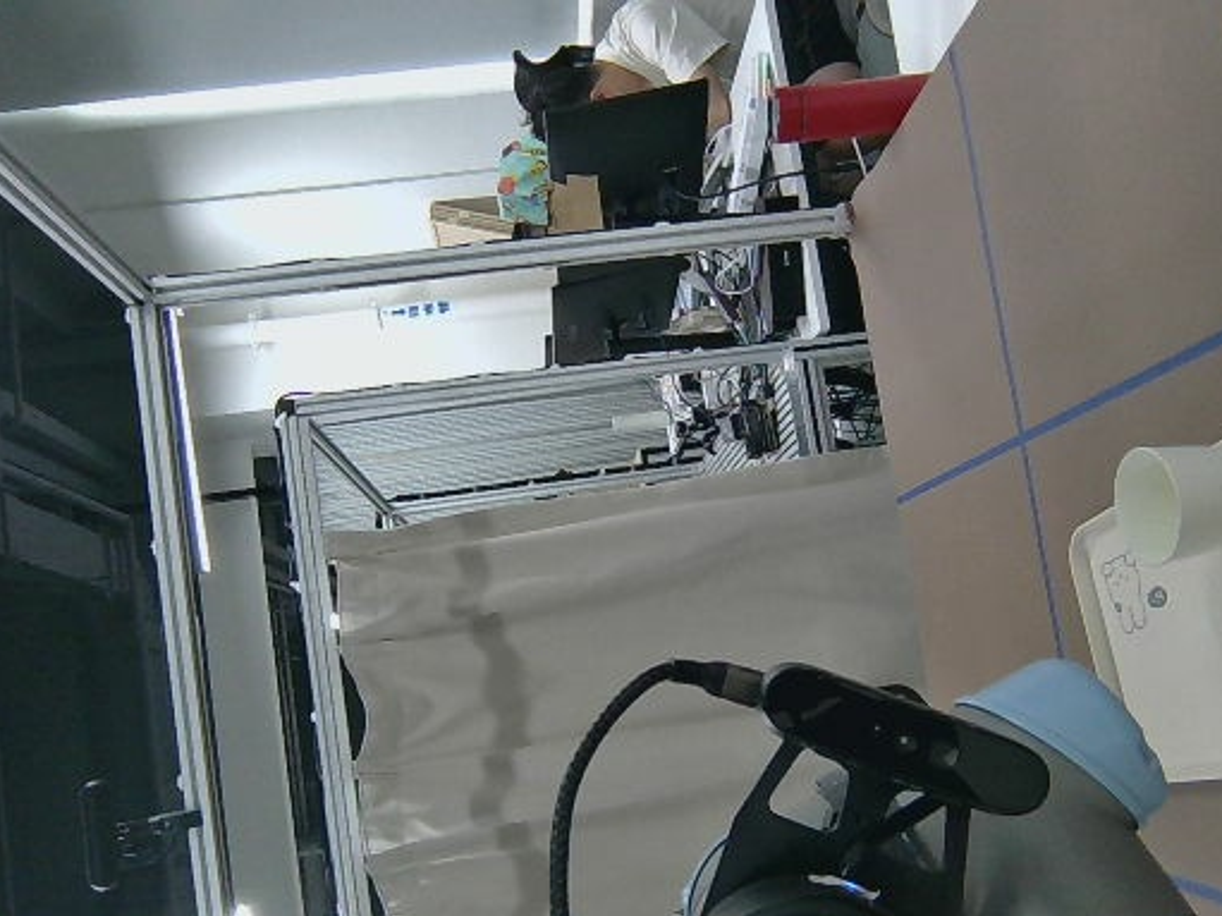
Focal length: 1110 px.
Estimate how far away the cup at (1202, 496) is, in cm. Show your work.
Actual size ≈ 6.4 cm
Edges: (1199, 448), (1207, 550)
Apparent size = √((1207 - 1199)² + (550 - 448)²) = 102 px
Distance from the camera = focal length × actual size / apparent size = 1110 × 6.4 / 102 = 69.6 cm
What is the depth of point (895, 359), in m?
1.39
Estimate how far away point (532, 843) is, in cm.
196.5
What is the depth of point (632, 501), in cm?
201.5
